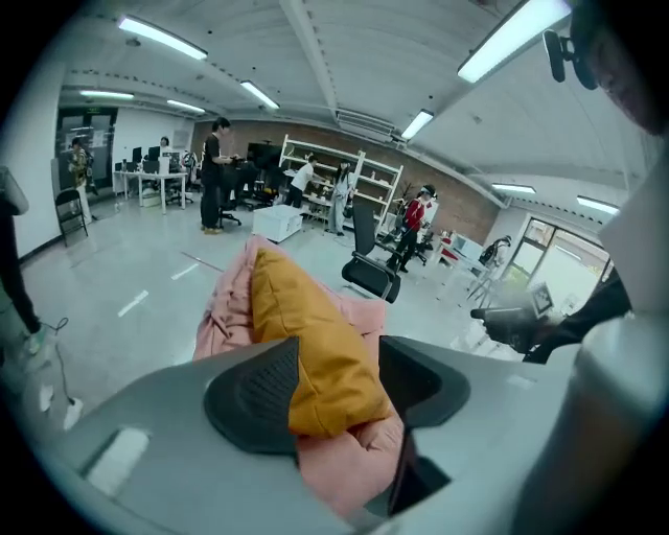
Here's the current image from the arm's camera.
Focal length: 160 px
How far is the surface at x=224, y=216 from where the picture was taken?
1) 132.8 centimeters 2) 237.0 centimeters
2
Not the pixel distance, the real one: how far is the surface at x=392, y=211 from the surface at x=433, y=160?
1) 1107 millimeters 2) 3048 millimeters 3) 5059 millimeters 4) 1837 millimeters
4
